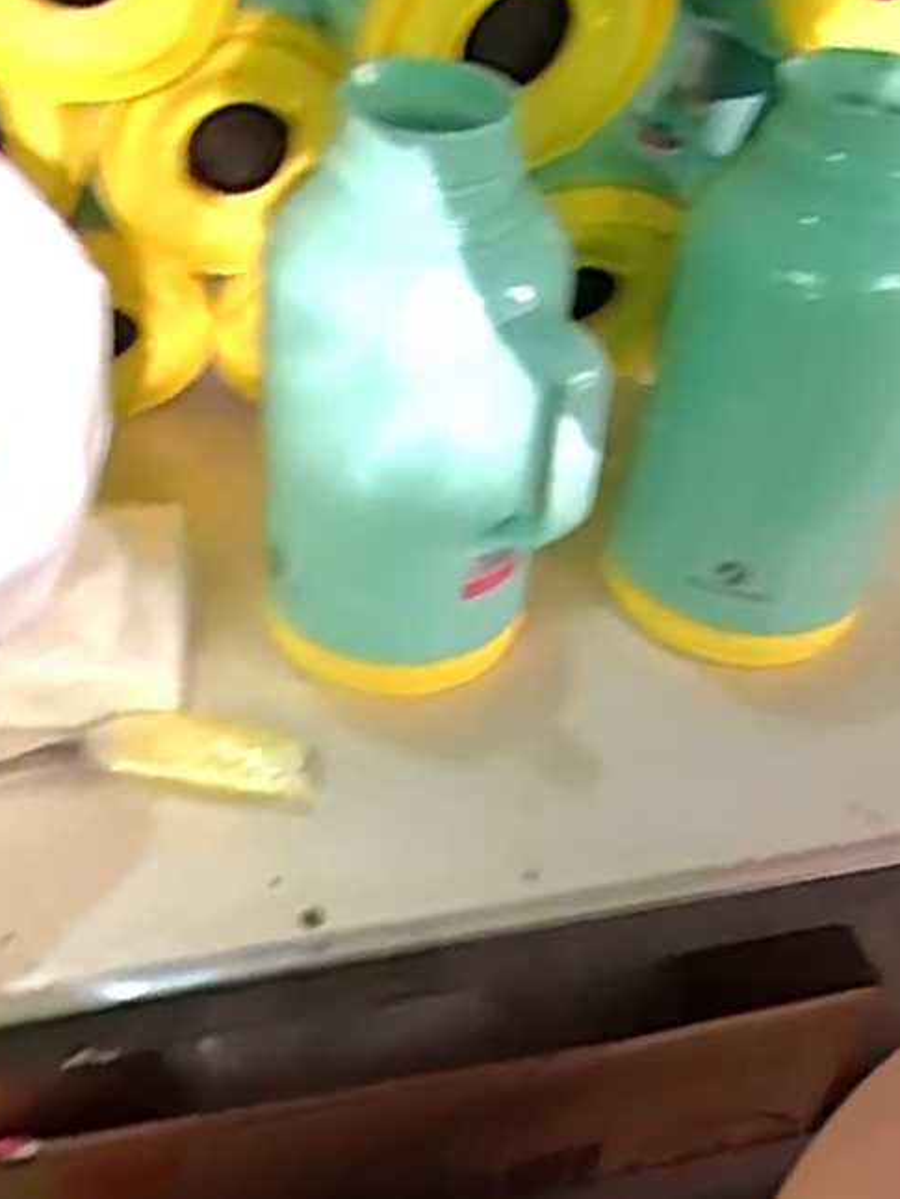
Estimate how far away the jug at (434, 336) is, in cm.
58.9
